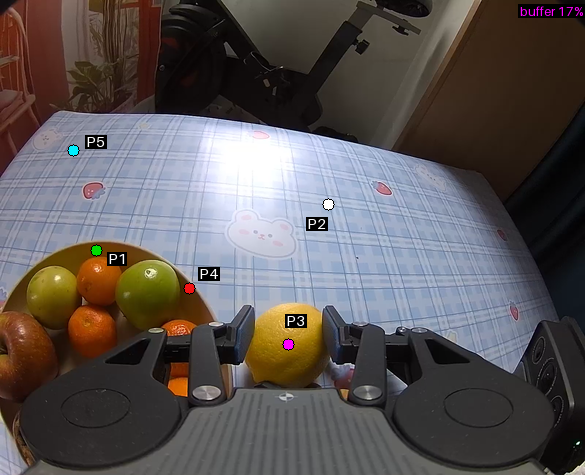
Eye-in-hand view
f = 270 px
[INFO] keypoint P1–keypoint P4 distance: 8.4 cm
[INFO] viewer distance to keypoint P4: 17.6 cm
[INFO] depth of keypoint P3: 13.9 cm
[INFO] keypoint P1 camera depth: 17.1 cm
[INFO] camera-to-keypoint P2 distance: 29.7 cm
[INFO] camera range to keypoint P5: 24.9 cm
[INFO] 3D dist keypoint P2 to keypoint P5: 32.8 cm
